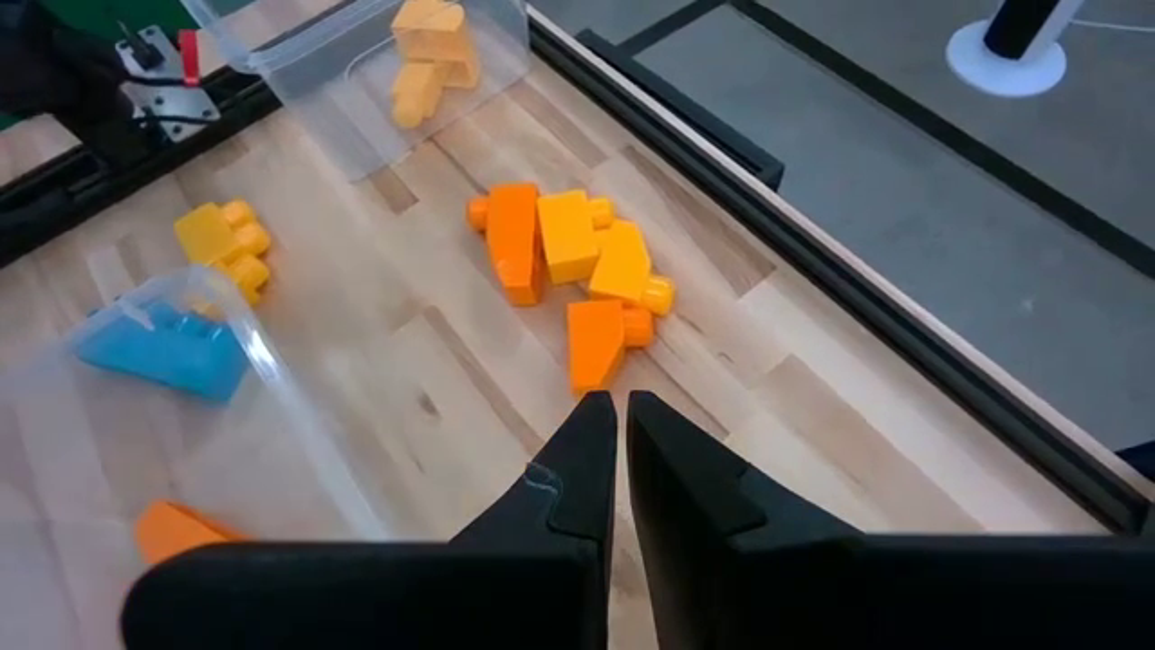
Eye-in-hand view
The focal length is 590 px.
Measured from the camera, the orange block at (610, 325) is forty centimetres away.
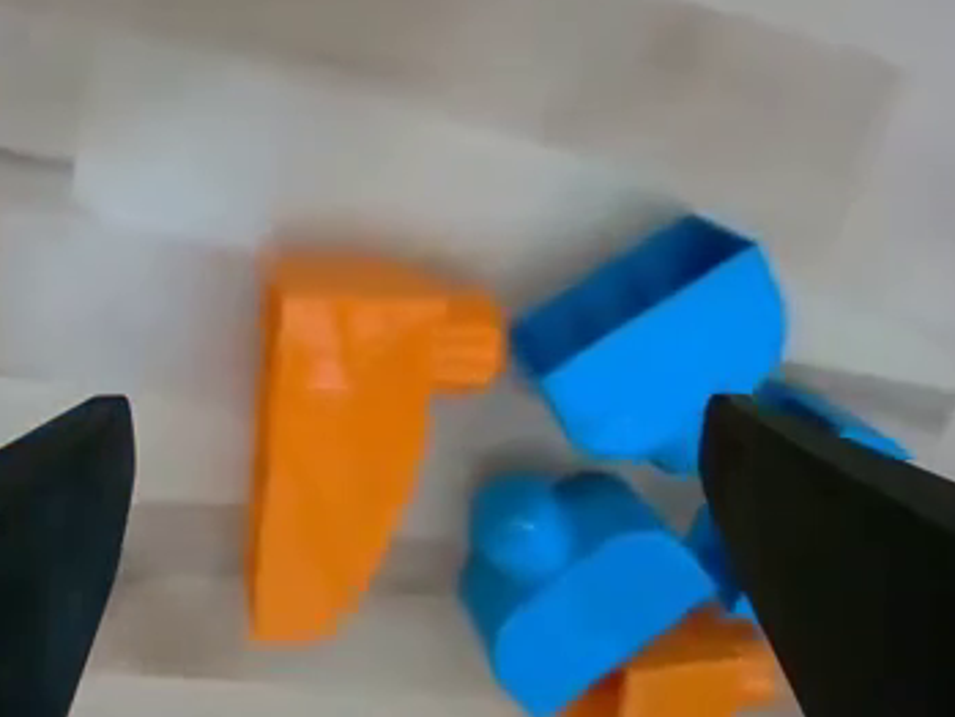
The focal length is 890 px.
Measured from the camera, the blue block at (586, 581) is twenty-four centimetres away.
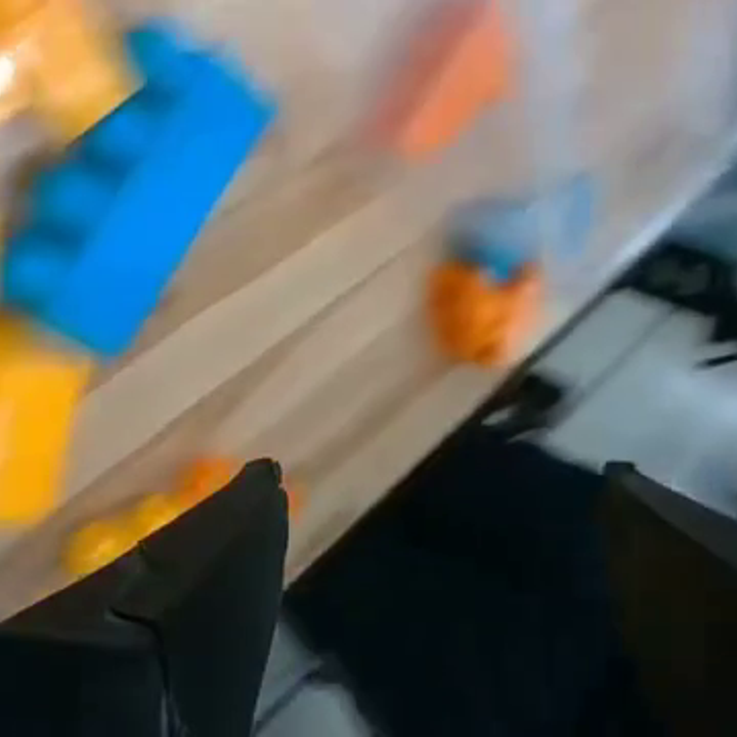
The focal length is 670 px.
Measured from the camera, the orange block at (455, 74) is thirty-five centimetres away.
